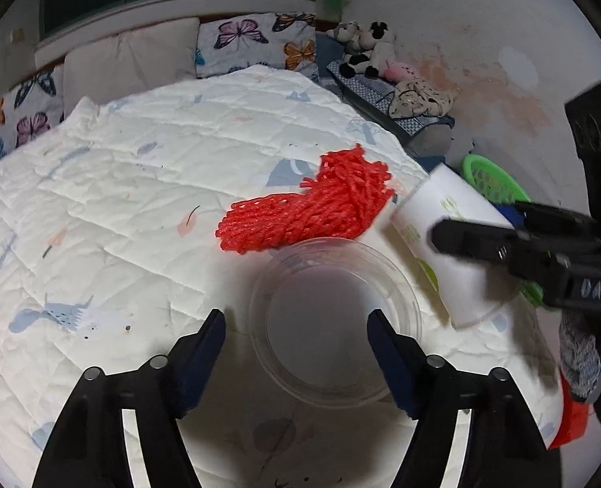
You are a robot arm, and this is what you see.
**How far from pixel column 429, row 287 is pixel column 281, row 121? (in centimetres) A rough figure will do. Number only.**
23

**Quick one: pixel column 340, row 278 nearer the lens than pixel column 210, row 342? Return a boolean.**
False

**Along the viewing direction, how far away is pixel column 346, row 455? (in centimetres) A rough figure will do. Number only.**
9

